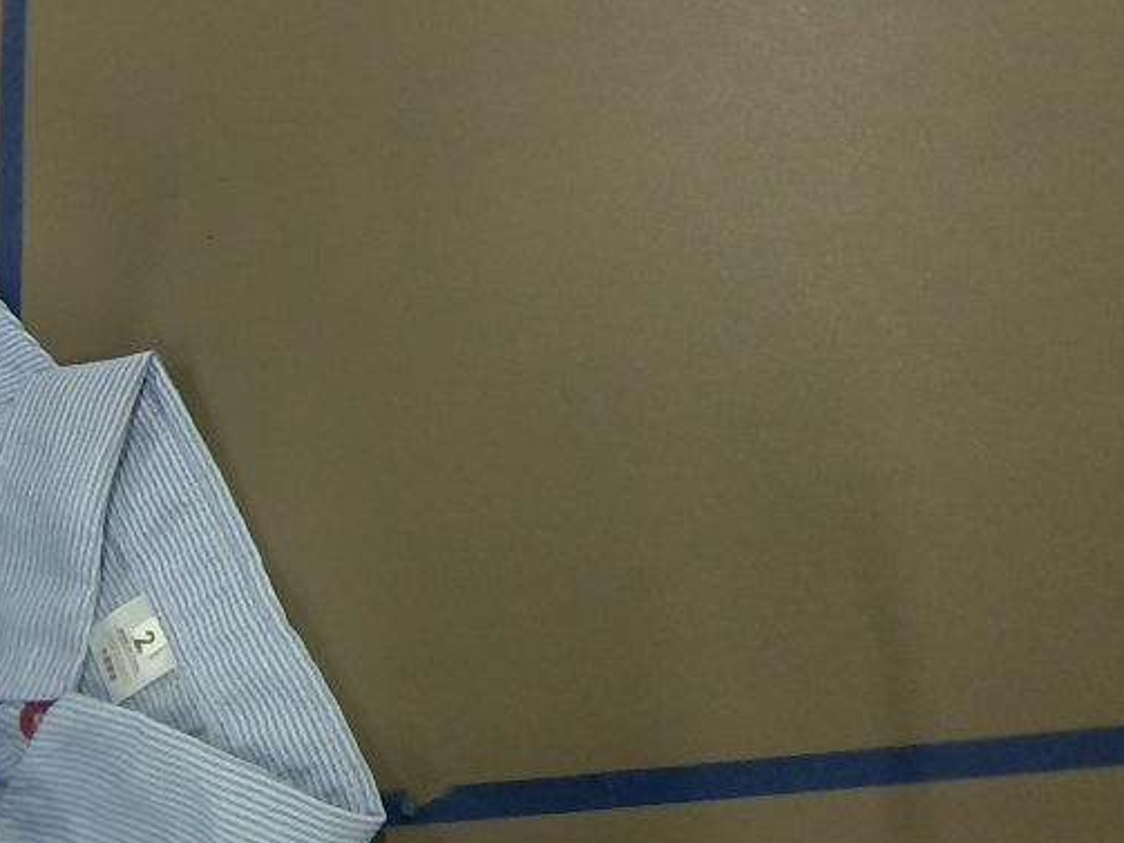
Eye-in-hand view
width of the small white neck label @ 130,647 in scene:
2.4 cm
